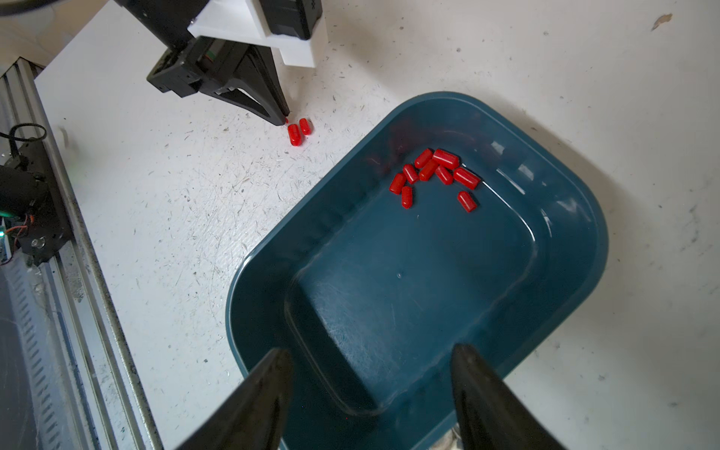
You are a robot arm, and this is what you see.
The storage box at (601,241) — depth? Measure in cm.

Seen from the camera, the storage box at (601,241) lies at a depth of 14.8 centimeters.

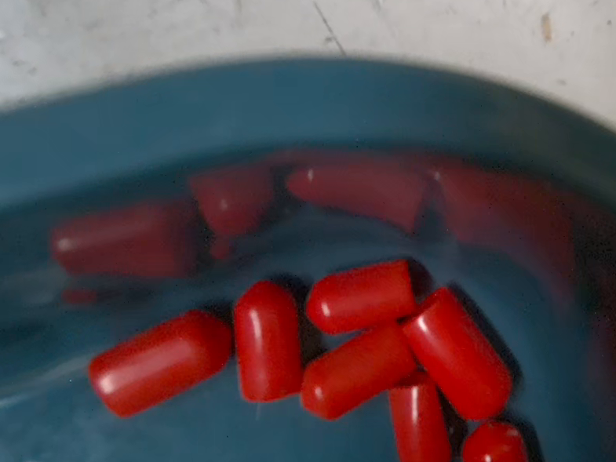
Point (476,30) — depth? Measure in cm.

Seen from the camera, point (476,30) lies at a depth of 10.4 centimeters.

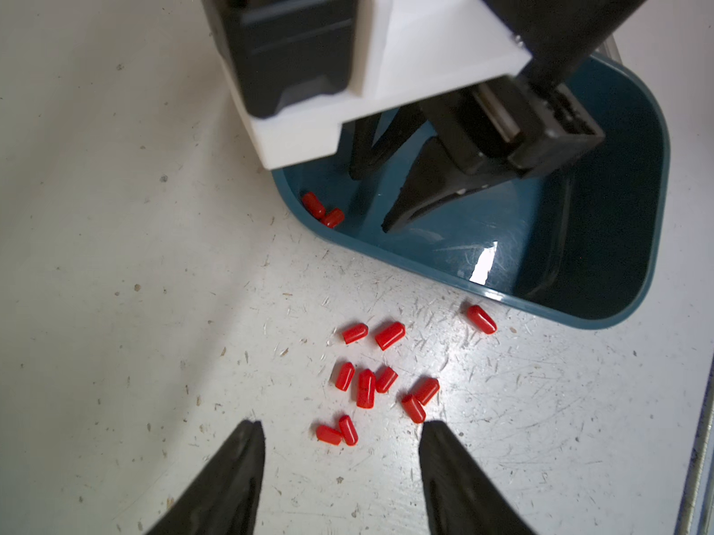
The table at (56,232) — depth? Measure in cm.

Seen from the camera, the table at (56,232) lies at a depth of 18.3 centimeters.

